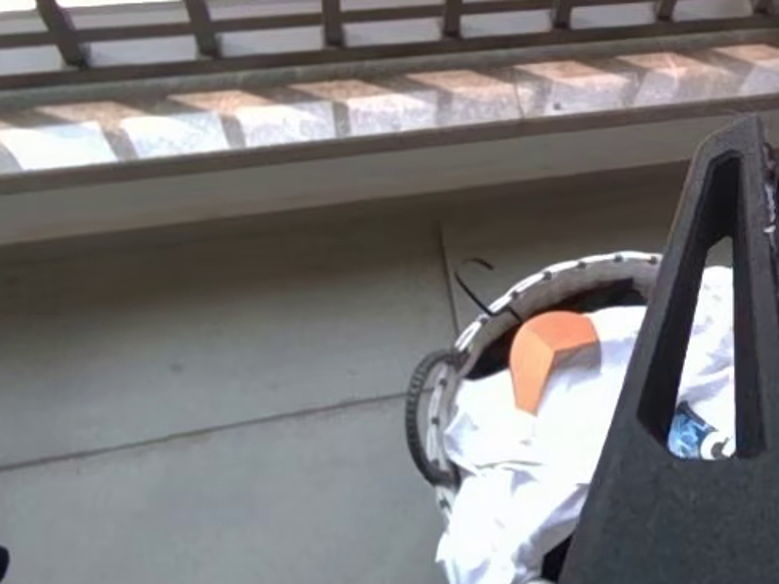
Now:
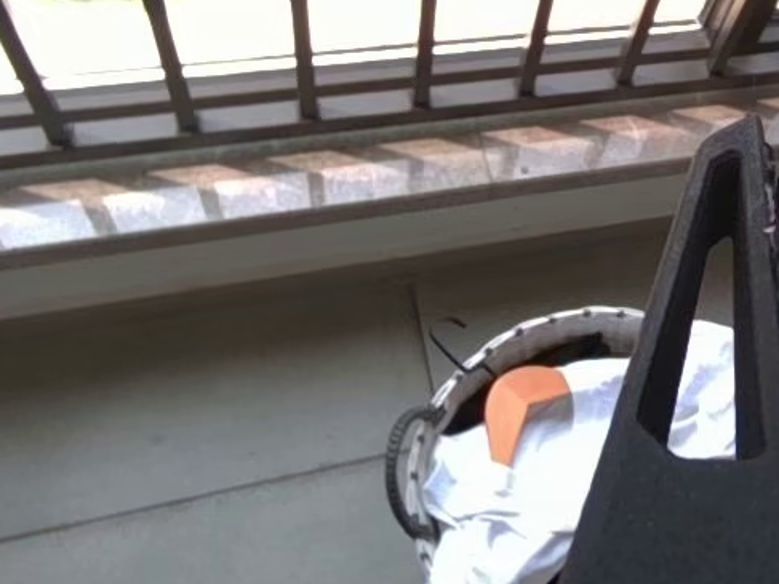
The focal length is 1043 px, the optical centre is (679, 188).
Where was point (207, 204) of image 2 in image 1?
[228, 131]
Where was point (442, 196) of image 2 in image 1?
[470, 130]
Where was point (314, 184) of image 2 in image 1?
[338, 114]
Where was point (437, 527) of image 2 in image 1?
[458, 473]
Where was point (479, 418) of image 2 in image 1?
[503, 363]
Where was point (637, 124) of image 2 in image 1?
[676, 61]
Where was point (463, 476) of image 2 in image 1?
[485, 422]
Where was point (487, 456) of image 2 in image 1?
[511, 403]
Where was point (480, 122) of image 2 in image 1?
[512, 54]
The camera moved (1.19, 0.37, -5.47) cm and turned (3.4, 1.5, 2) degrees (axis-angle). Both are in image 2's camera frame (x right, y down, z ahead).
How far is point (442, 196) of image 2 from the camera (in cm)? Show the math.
Same point in image 1: (470, 130)
Lens distortion: small
Corrected for the turn = (470, 130) rotated by (-3.4, -1.5, -2) degrees = (441, 200)
Parallax in y = 200 - 196 = 4 px, too small to triangulate
Depth by eye: about 118.3 cm
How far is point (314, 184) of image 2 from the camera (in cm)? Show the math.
Same point in image 1: (338, 114)
Lens distortion: small
Corrected for the turn = (338, 114) rotated by (-3.4, -1.5, -2) degrees = (307, 188)
Parallax in x = 307 - 314 = -7 px, too small to triangulate
Depth by eye: about 115.0 cm
